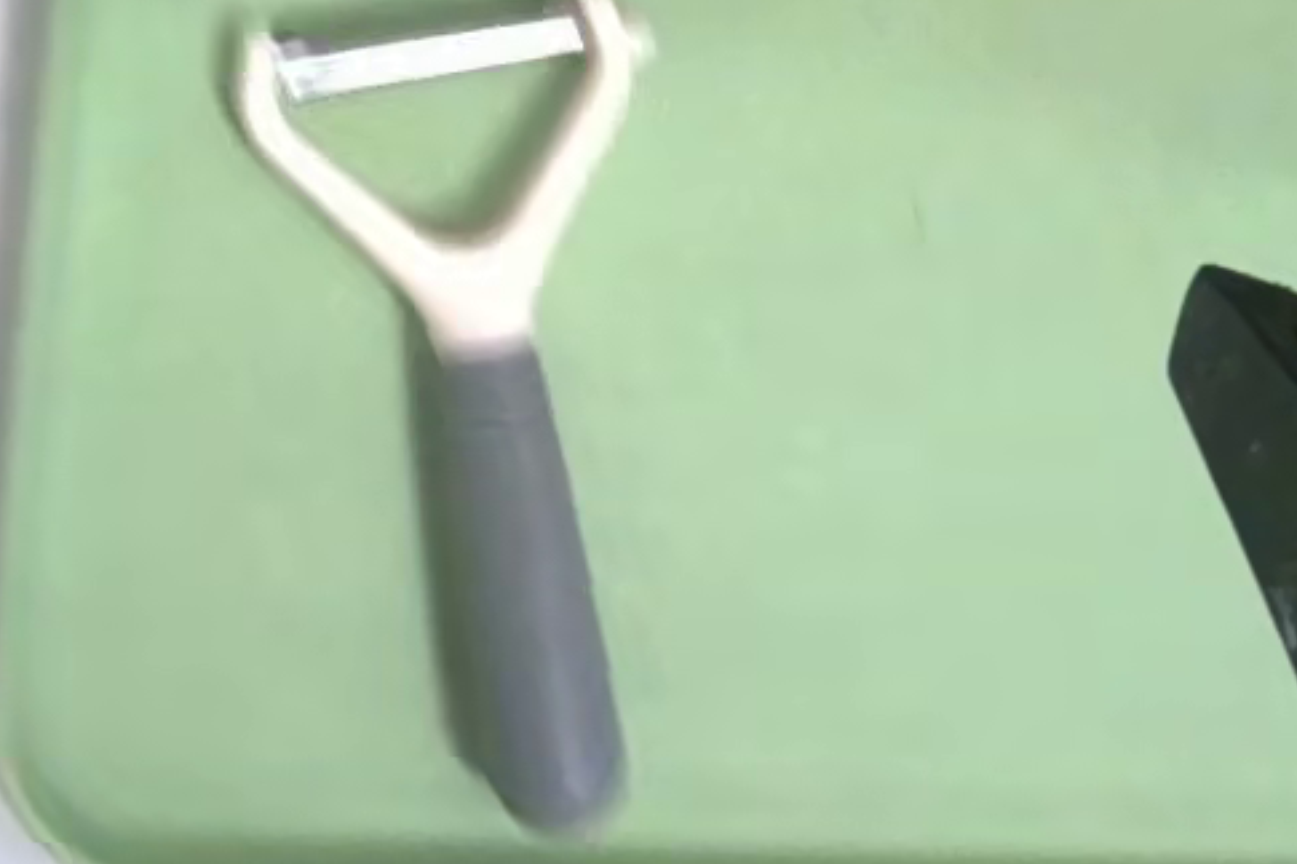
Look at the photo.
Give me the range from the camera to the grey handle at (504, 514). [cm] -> 28.8
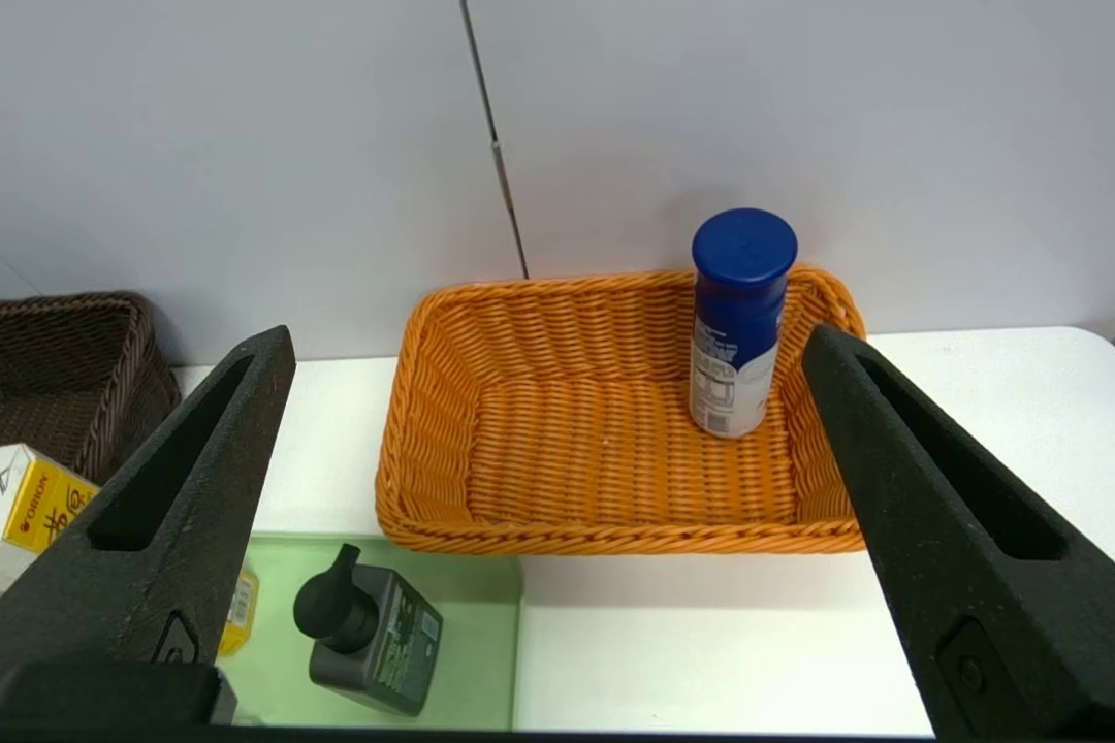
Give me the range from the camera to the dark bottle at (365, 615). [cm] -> 33.4
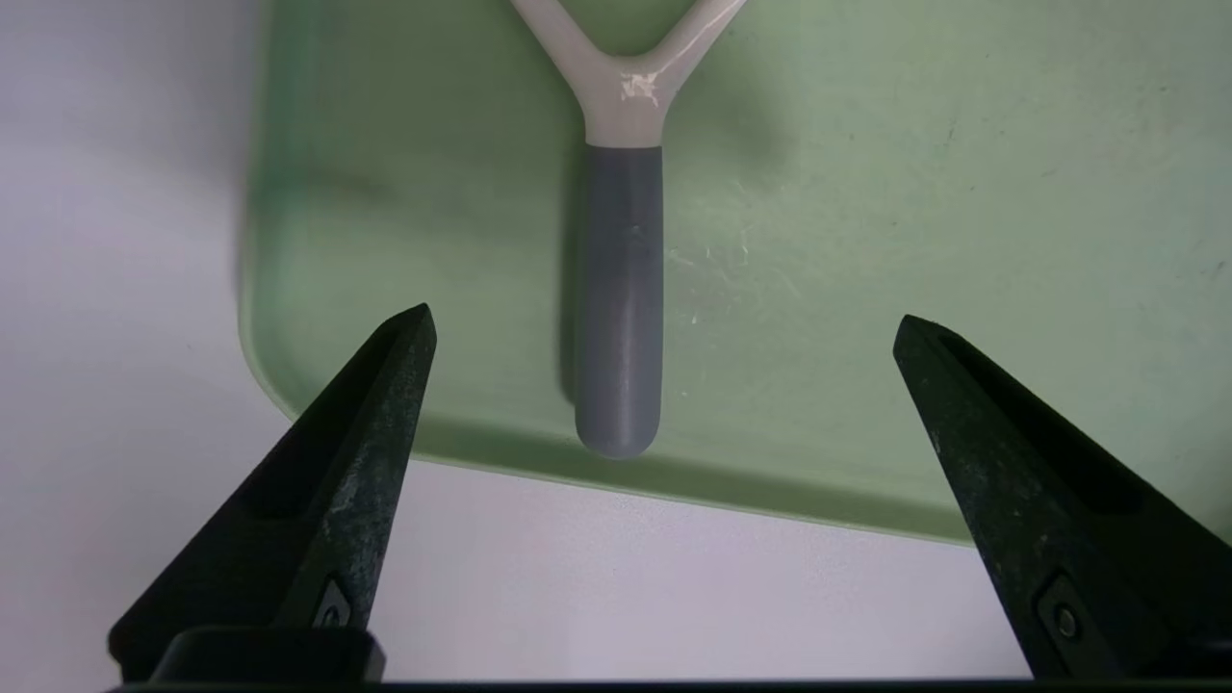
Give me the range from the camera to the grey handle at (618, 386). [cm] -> 16.5
